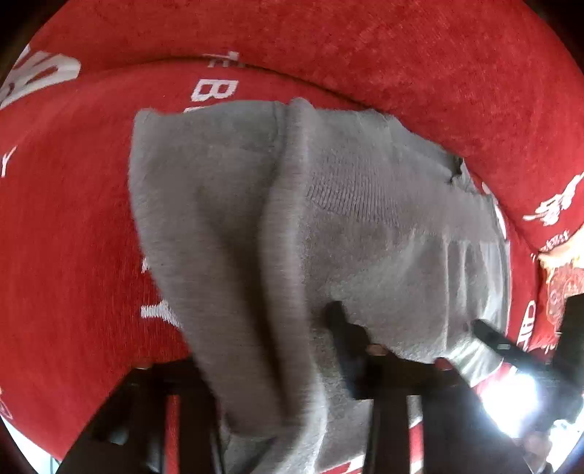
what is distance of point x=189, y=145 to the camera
12.8 centimeters
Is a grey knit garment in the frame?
yes
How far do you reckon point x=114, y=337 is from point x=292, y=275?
13.3 centimeters
